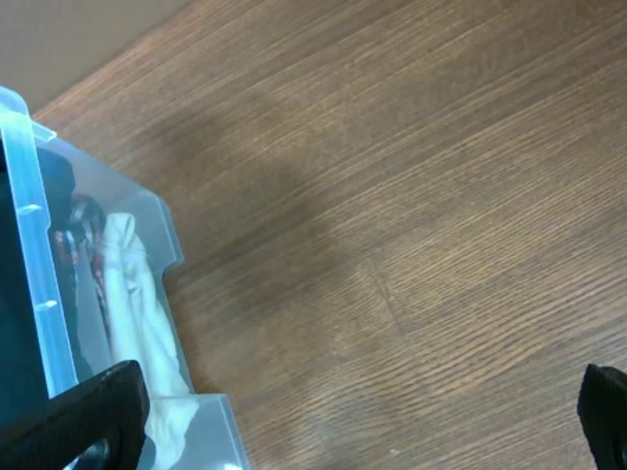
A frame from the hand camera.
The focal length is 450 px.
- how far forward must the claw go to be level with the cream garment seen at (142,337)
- 148mm
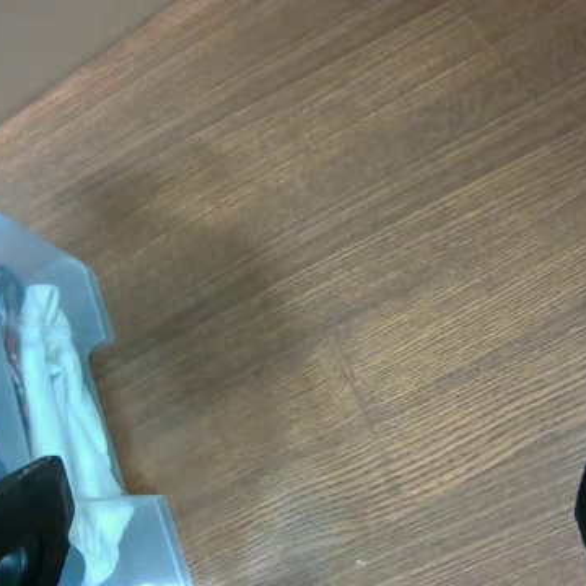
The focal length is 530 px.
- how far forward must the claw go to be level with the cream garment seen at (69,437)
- 149mm
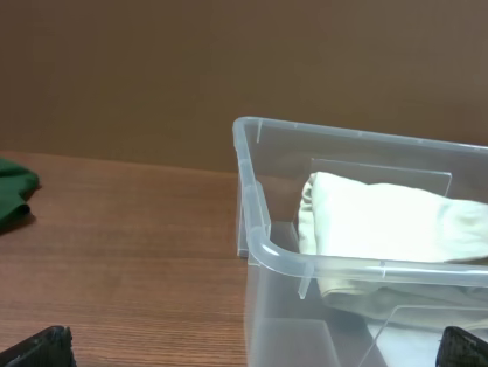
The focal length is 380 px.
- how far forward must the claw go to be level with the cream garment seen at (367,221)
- 262mm
